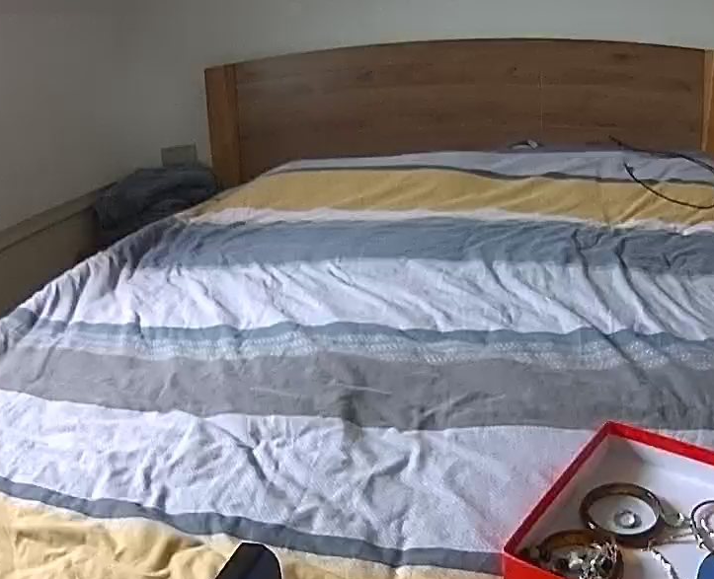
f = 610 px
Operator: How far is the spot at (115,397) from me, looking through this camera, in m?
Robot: 0.806 m
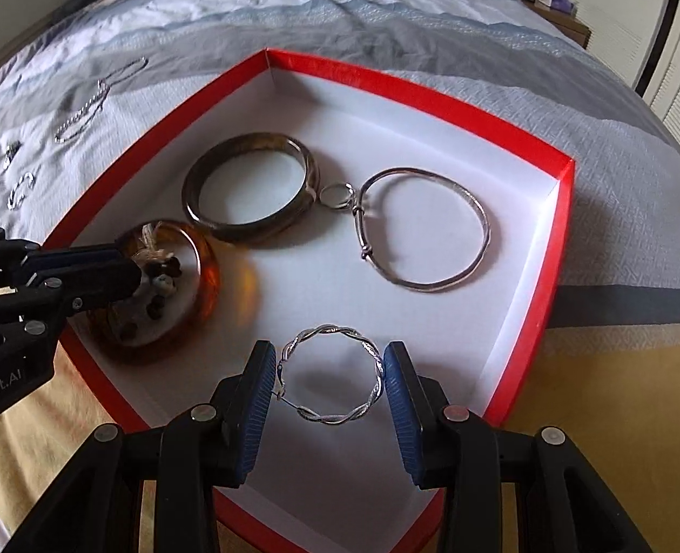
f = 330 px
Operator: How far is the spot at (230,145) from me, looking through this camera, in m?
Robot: 0.181 m
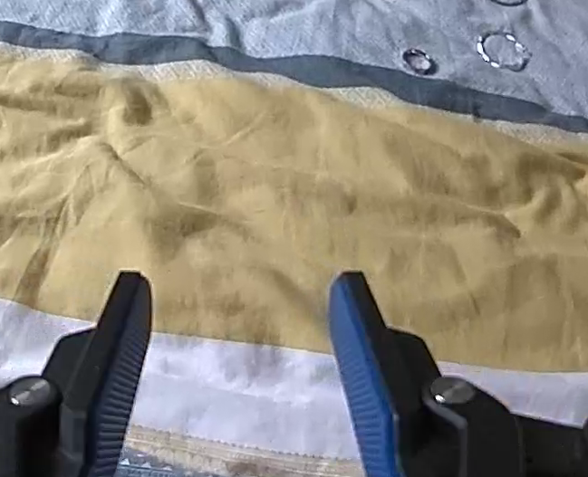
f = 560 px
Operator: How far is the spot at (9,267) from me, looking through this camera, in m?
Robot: 0.243 m
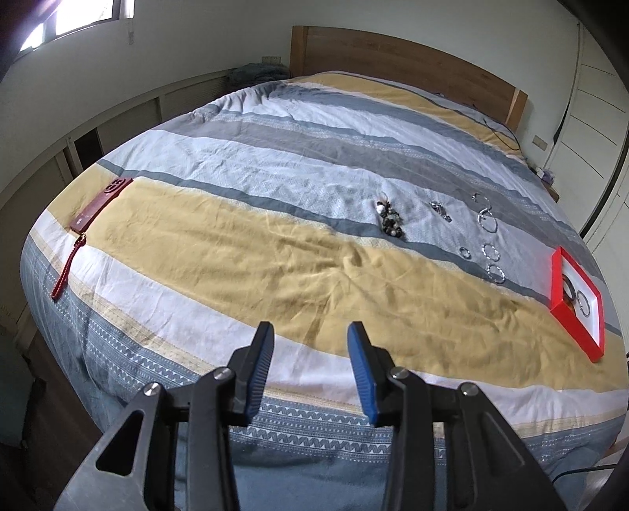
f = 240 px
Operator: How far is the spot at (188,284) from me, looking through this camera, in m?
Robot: 0.246 m
